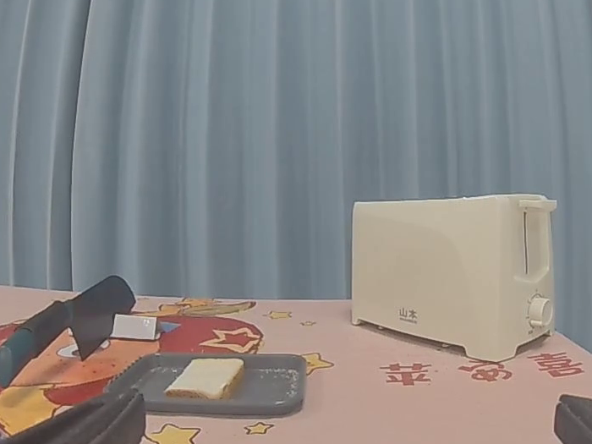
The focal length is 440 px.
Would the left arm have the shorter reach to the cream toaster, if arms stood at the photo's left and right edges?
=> no
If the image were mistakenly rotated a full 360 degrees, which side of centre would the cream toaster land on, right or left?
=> right
